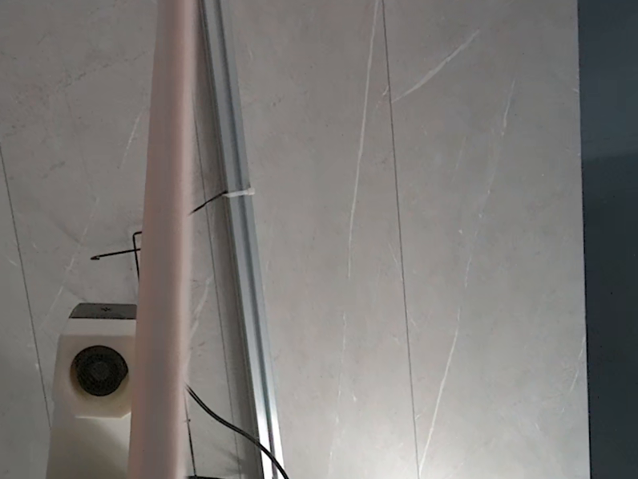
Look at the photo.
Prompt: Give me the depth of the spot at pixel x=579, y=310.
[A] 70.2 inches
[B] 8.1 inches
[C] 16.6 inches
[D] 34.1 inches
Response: [D] 34.1 inches

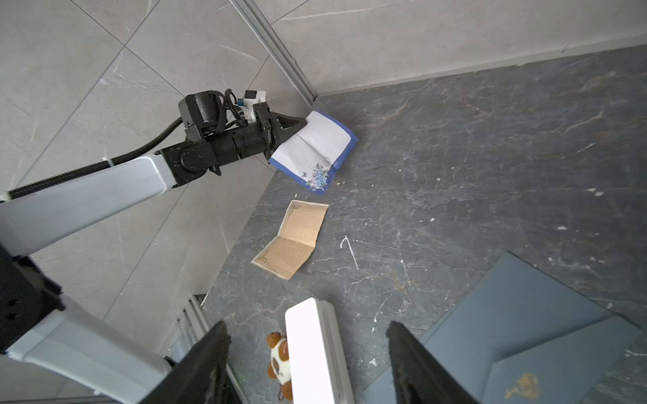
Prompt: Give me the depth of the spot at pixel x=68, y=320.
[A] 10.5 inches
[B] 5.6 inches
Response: [A] 10.5 inches

